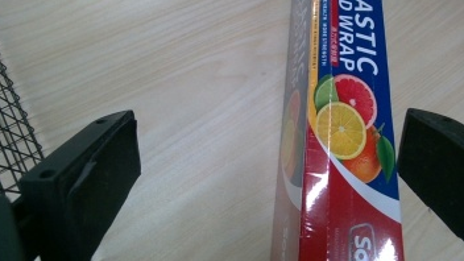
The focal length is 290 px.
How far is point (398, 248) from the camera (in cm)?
13.3
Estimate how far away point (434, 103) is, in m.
0.23
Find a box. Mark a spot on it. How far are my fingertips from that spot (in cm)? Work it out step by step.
Where the fingertips would meet: pixel (264, 121), depth ≈ 11.4 cm
Box: pixel (338, 211), depth ≈ 13.6 cm
Ahead = object depth - fingertip depth = 13.6 - 11.4 = 2.2 cm
Right of the fingertips ≈ 3.7 cm
Down from the fingertips ≈ 4.4 cm
Straight-line distance = √(ahead² + right² + down²) = √(2.2² + 3.7² + 4.4²) = 6.2 cm
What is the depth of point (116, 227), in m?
0.17
